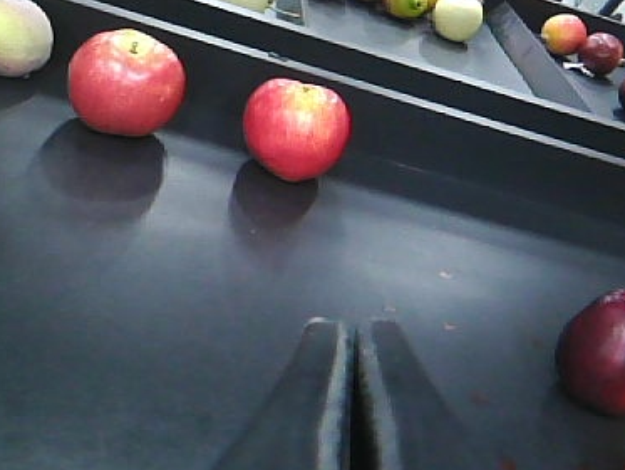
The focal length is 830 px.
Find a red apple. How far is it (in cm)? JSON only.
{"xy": [126, 76], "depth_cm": 70.2}
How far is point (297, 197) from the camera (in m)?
0.757
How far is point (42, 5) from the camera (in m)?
0.807
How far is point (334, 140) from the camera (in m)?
0.755
